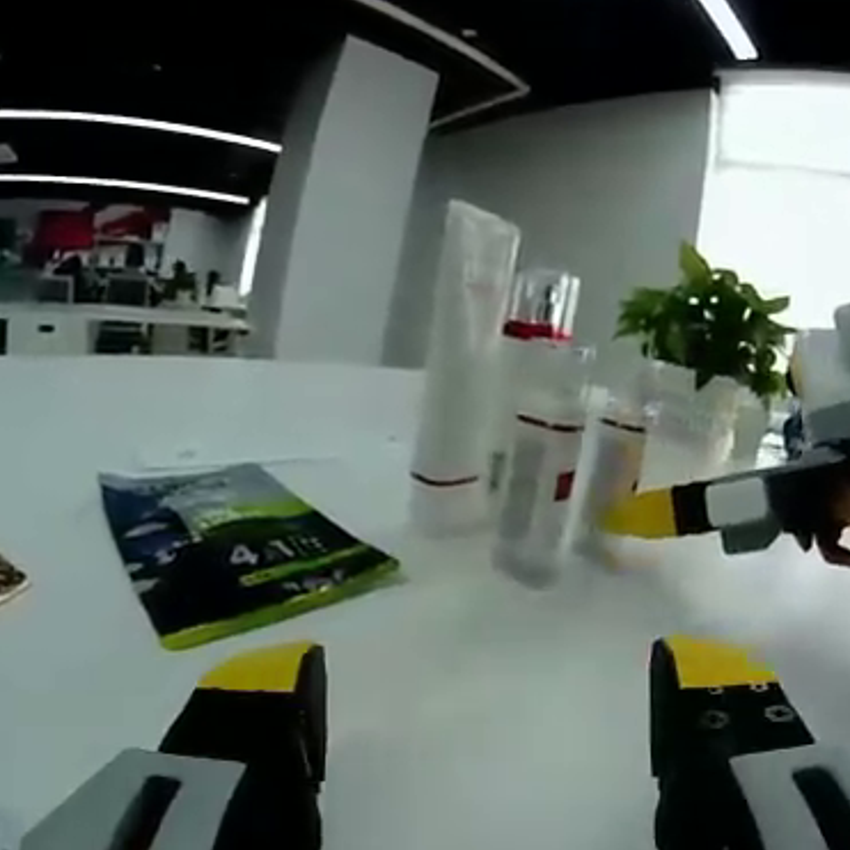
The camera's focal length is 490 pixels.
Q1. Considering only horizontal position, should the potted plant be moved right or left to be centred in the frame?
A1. Left

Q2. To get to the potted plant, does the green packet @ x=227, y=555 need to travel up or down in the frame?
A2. Up

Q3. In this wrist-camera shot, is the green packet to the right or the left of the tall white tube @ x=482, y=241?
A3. Left

